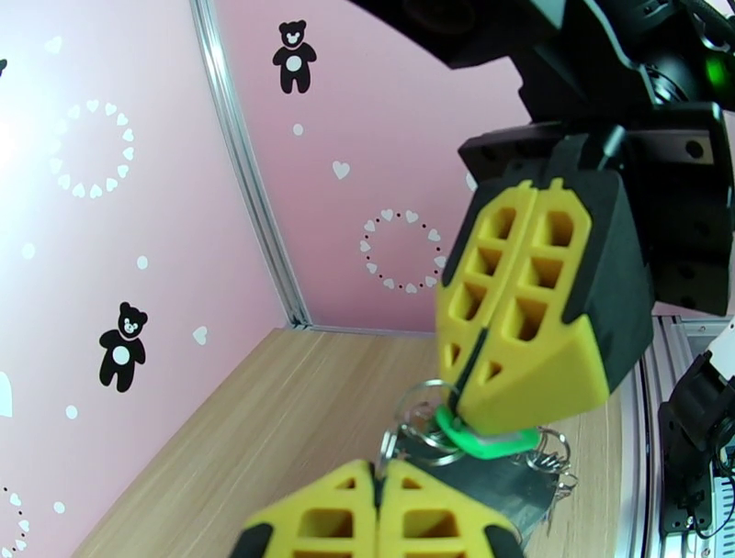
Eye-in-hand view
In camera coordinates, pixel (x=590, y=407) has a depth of 83 mm.
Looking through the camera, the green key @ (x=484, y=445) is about 92 mm away.
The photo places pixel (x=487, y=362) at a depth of 87 mm.
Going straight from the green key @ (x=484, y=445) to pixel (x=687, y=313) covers 678 mm.
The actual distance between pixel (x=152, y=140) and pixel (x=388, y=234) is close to 487 mm.
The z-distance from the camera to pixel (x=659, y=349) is 477 mm.
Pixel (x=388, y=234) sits 716 mm from the camera.
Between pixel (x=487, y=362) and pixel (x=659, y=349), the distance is 578 mm.
